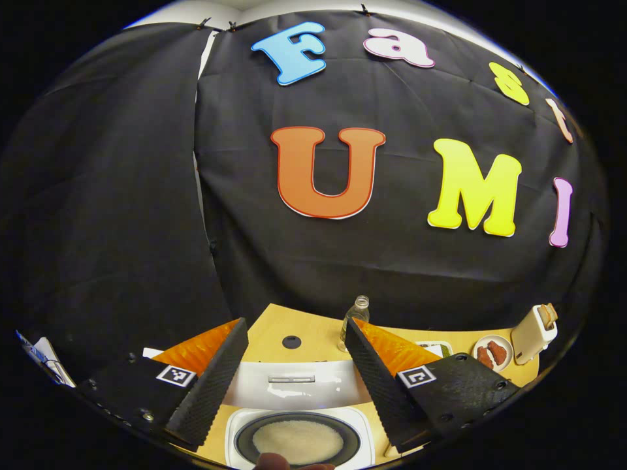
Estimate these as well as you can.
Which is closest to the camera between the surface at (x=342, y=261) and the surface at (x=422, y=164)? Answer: the surface at (x=422, y=164)
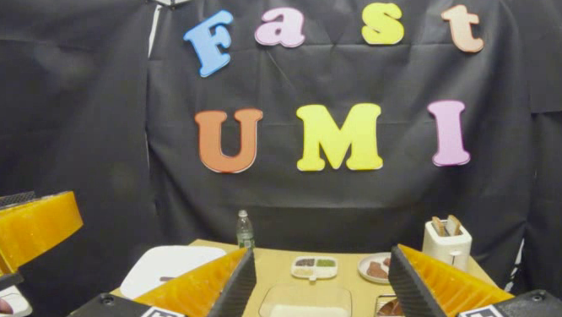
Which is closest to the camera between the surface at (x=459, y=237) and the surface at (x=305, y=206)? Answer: the surface at (x=459, y=237)
